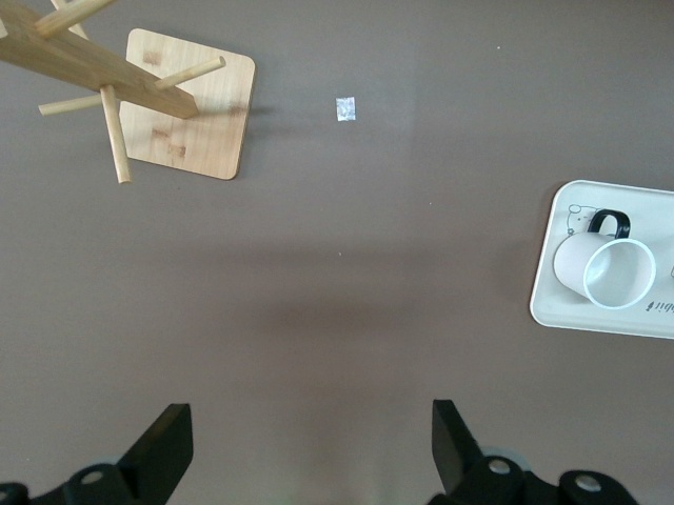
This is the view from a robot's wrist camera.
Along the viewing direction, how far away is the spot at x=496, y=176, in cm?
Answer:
56.5 cm.
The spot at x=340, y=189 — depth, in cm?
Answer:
56.2 cm.
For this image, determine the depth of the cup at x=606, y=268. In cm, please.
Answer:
60.1 cm.
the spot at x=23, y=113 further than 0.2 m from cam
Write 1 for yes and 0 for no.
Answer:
1
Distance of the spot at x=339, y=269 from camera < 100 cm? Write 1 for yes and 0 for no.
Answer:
1
